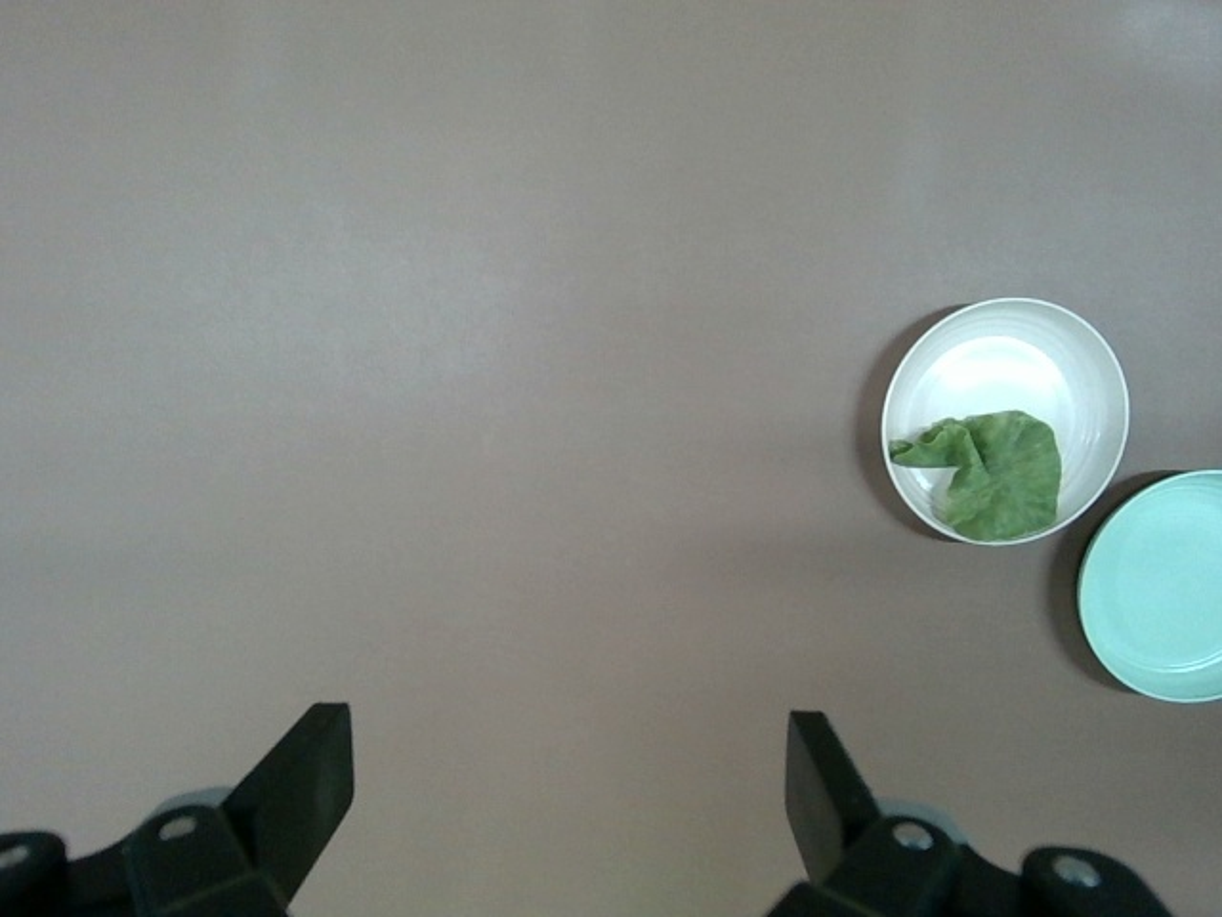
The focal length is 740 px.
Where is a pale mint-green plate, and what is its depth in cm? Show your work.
Position in the image: (1152, 568)
Edge pixels: (1150, 486), (1150, 694)
Apparent size = 694 - 486 = 208 px
Real size ≈ 18.0 cm
Distance from the camera = focal length * real size / apparent size = 740 * 18.0 / 208 = 64.0 cm
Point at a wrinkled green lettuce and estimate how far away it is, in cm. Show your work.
Position in the image: (1003, 488)
Edge pixels: (969, 418), (985, 539)
Apparent size = sqrt((985 - 969)^2 + (539 - 418)^2) = 122 px
Real size ≈ 10.0 cm
Distance from the camera = focal length * real size / apparent size = 740 * 10.0 / 122 = 60.7 cm
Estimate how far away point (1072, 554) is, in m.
0.628
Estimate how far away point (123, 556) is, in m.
0.622
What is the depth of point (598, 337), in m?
0.600
